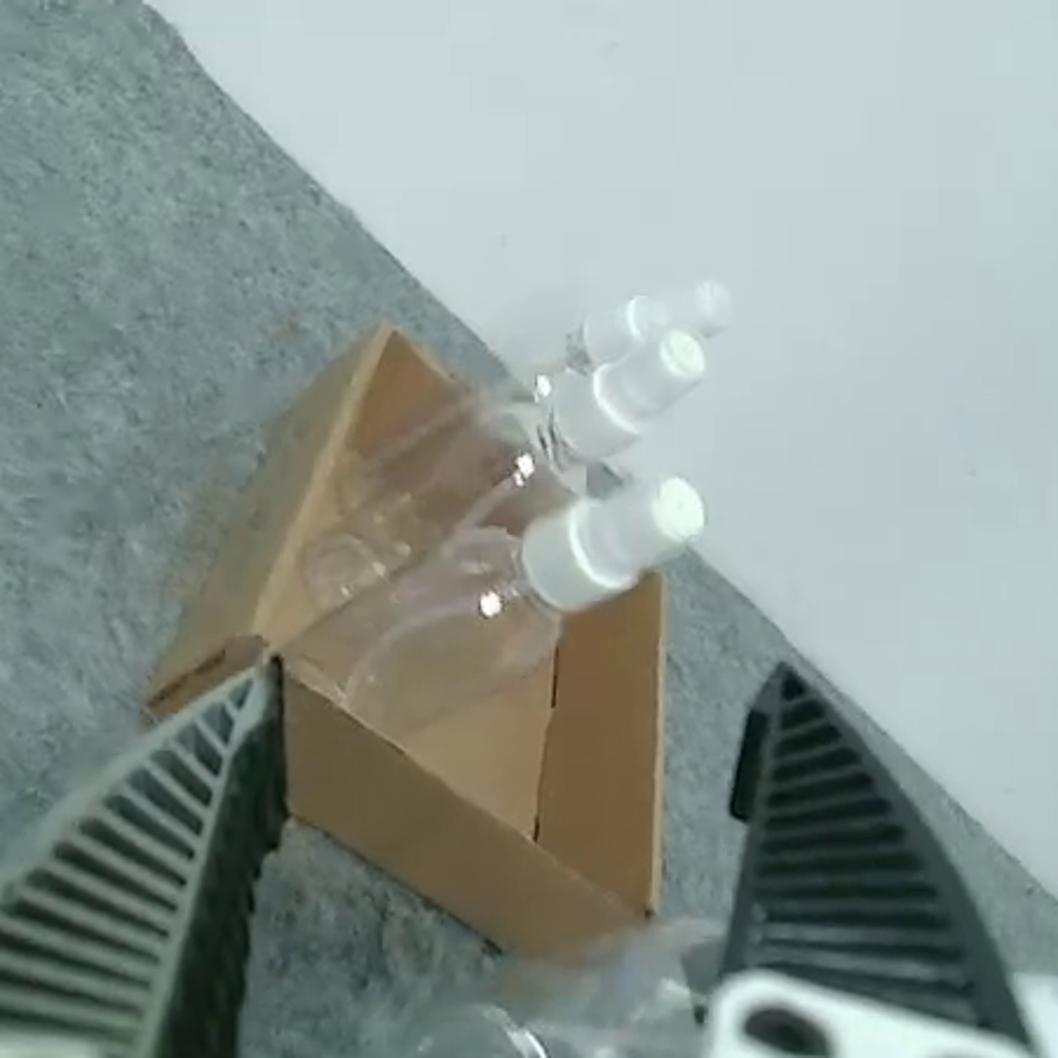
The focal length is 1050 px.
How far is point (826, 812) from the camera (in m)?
0.096
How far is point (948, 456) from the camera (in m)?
0.521
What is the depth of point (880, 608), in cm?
58.8
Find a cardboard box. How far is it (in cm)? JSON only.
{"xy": [531, 751], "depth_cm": 39.3}
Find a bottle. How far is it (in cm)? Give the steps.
Location: (468, 620)
Edges: (463, 530), (543, 657)
Apparent size = √((543 − 463)² + (657 − 530)²) = 150 px
Physical size ≈ 3.8 cm
Distance = focal length × physical size / apparent size = 1050 × 3.8 / 150 = 26.6 cm
